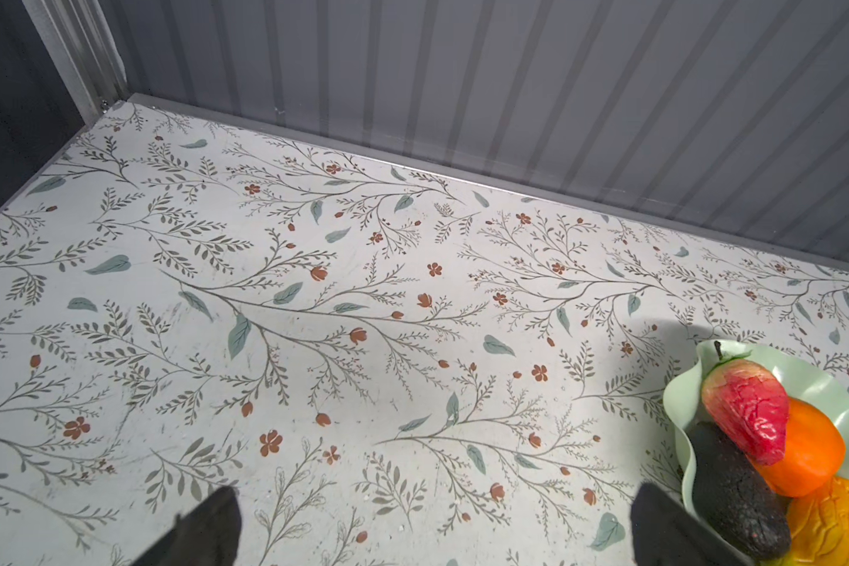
(1) The red fruit at column 748, row 411 doesn't move. Which direction in the frame, up or down, does the wrinkled yellow-orange gourd have to travel to reach it?
Solution: up
(2) gripper close to the orange at column 810, row 447: should it move right or left to back off?
Solution: left
(3) Which way does the wrinkled yellow-orange gourd have to go in the picture to reach the orange at column 810, row 447? Up or down?
Solution: up
(4) In the photo, do the fingertips sit to the right or to the left of the red fruit at column 748, row 411?
Solution: left
(5) Which direction, right or left, takes the gripper farther from the wrinkled yellow-orange gourd?
Solution: left
(6) Hey, are your fingertips off to the left of the near-black avocado?
Solution: yes
